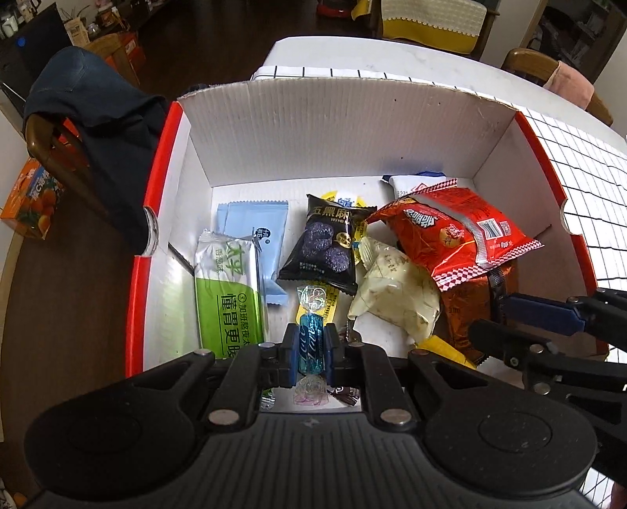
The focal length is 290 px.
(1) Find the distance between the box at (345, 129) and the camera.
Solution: About 0.214 m.
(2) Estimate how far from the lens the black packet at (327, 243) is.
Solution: About 0.199 m.
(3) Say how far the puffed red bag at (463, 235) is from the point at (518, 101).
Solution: About 0.426 m.
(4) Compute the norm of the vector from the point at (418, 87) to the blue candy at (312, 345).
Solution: About 0.188 m.
